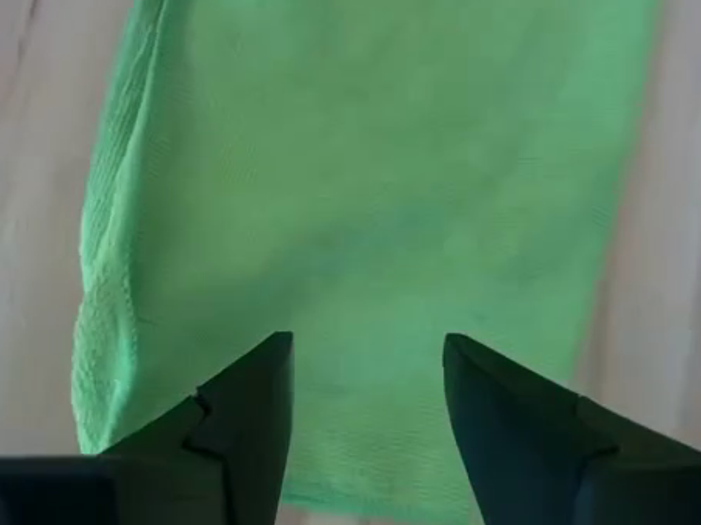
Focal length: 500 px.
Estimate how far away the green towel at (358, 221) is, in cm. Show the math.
Real size ≈ 20.0 cm
Edges: (90, 168), (601, 270)
Size in pixels = √((601 - 90)² + (270 - 168)²) = 521 px
Depth = focal length × real size / size in pixels = 500 × 20.0 / 521 = 19.2 cm
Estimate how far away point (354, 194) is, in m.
0.19
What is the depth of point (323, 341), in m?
0.18
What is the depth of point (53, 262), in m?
0.17
